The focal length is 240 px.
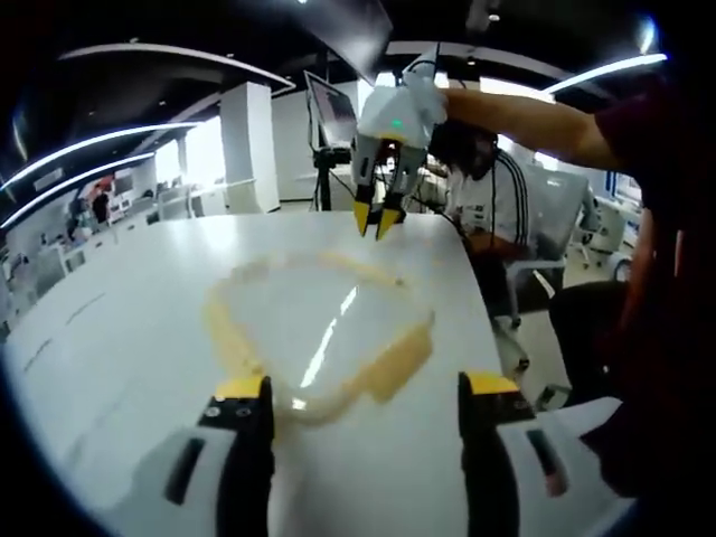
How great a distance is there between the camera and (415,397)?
127 mm

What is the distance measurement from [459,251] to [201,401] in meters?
0.365

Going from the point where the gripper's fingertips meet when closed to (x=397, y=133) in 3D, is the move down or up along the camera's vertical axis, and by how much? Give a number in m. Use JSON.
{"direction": "up", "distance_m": 0.180}

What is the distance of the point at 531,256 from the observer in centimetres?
70.1

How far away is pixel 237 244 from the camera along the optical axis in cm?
39.1

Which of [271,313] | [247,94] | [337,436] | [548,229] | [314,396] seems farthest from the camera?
[247,94]

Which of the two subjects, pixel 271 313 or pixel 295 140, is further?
pixel 295 140

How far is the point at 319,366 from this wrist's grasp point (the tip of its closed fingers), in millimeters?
45

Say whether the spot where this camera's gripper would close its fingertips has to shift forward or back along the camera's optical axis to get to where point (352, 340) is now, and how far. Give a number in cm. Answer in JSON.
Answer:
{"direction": "forward", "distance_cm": 5.3}

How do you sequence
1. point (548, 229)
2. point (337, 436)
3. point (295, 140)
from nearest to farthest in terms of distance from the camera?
point (337, 436) → point (548, 229) → point (295, 140)

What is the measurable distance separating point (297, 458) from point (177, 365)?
129 millimetres

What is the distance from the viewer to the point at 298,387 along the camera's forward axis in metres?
0.136

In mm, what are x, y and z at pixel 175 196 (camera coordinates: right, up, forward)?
(-2239, 852, 2037)

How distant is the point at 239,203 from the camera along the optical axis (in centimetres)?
364.9

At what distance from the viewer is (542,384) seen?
0.798 metres

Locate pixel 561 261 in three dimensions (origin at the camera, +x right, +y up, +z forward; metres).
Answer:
(0.772, 0.023, 0.656)

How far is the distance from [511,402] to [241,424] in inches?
4.11

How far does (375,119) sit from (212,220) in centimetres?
63.3

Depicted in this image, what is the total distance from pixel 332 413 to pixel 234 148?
4.724 meters

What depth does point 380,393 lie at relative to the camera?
132 millimetres

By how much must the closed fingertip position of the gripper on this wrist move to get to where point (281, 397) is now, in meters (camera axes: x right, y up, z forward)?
(-0.049, -0.033, 0.003)

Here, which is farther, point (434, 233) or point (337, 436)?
point (434, 233)

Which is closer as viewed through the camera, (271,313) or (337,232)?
(271,313)

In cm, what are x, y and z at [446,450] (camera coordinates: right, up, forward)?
(4.6, -9.9, 9.1)

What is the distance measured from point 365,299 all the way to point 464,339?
103 mm

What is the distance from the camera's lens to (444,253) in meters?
0.329

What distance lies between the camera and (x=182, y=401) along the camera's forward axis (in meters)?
0.108
